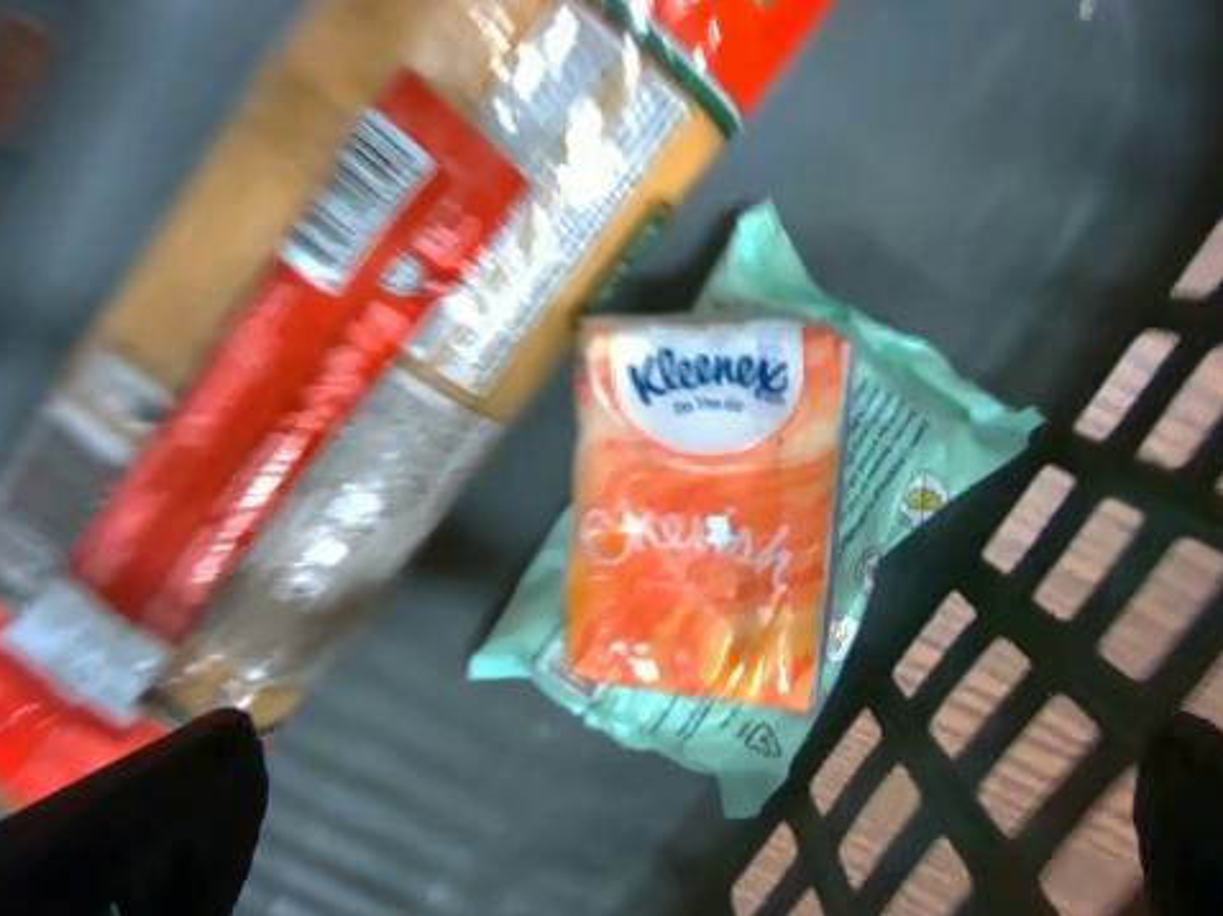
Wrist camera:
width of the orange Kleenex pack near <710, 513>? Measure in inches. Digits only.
2.0
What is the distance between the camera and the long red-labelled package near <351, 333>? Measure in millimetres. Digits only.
158
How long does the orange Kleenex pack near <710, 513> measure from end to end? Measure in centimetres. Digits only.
7.4
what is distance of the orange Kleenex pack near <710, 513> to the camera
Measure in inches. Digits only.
6.3
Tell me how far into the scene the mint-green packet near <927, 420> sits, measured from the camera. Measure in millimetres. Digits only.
183
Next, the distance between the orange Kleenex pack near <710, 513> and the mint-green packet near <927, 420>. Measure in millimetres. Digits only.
57
